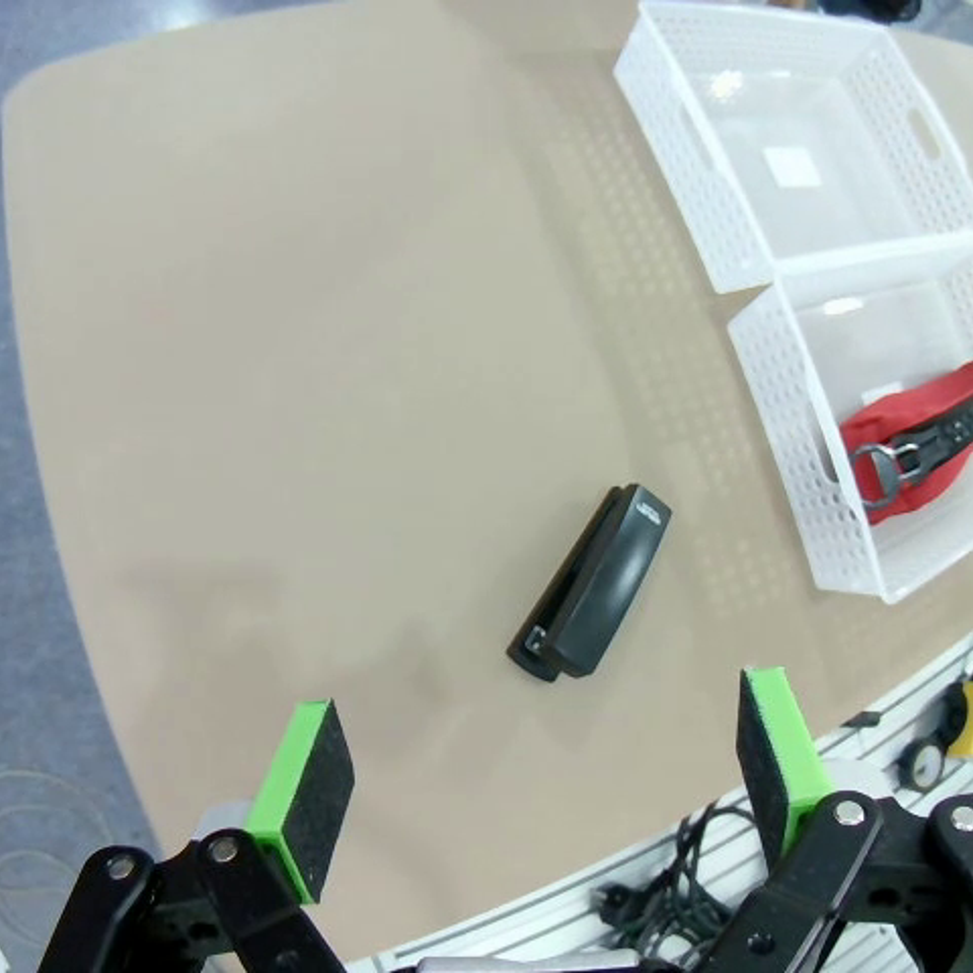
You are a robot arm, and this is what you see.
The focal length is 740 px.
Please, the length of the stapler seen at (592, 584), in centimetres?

Roughly 12.0 cm at its longest.

